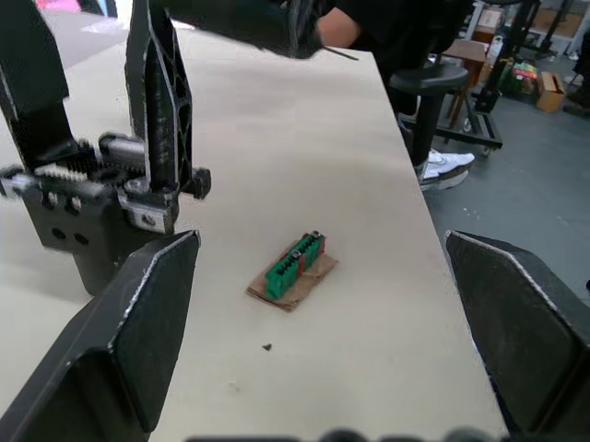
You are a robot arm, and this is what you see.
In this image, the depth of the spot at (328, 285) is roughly 8.2 inches.
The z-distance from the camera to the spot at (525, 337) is 2.7 inches.
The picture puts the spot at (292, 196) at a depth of 10.8 inches.
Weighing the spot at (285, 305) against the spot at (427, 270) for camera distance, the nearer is the spot at (285, 305).
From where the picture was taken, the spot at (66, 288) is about 7.3 inches away.
